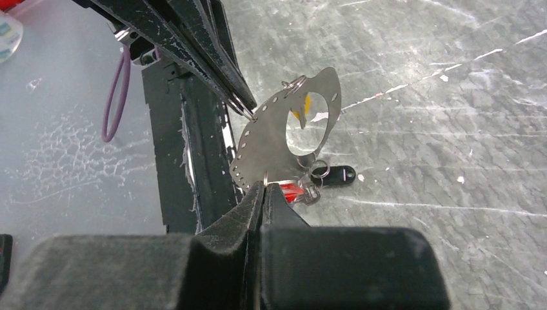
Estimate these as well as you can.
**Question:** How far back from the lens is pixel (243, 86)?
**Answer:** Approximately 16.4 cm.

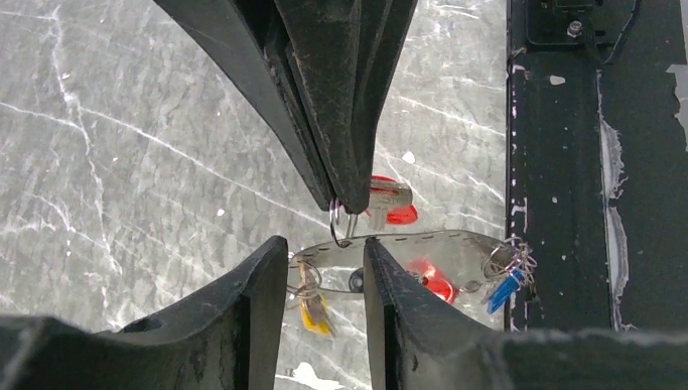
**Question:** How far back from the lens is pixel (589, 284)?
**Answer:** Approximately 28.0 cm.

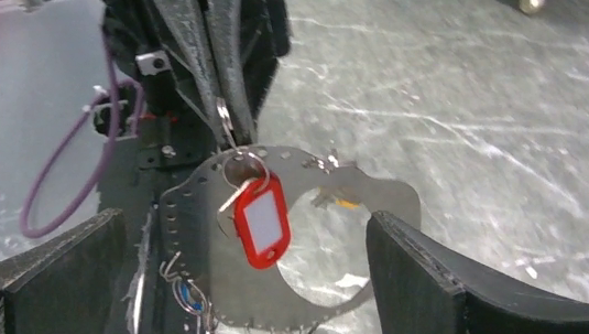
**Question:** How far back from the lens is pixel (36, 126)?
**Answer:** Approximately 54.7 cm.

